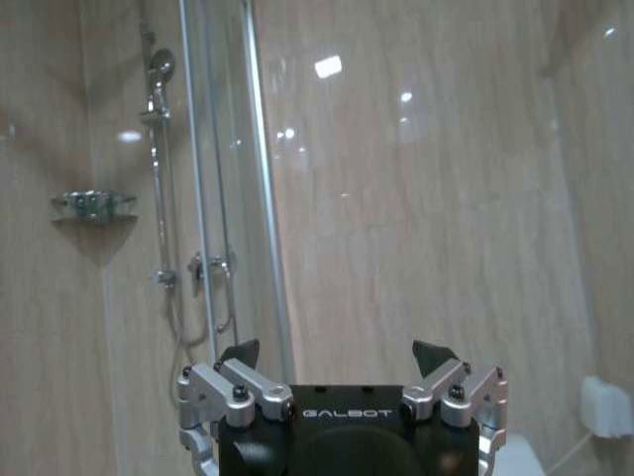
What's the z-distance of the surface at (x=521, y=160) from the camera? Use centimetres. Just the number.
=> 114.5
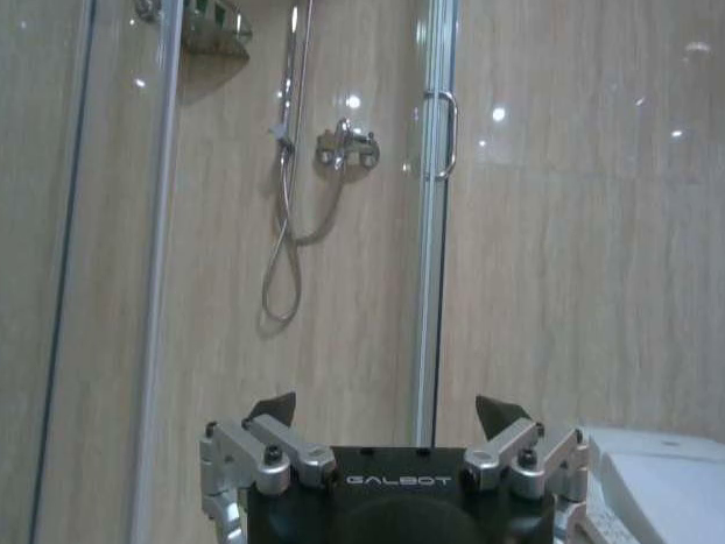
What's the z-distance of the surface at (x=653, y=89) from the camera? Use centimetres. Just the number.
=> 123.4
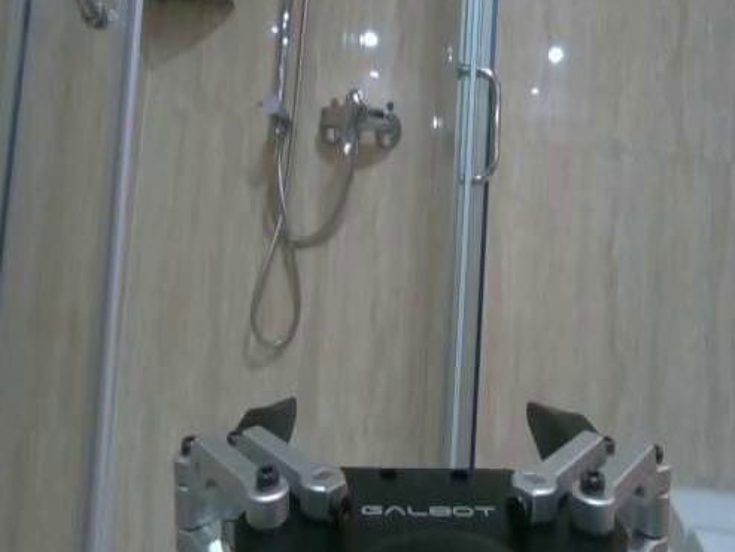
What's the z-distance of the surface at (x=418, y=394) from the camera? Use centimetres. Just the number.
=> 117.3
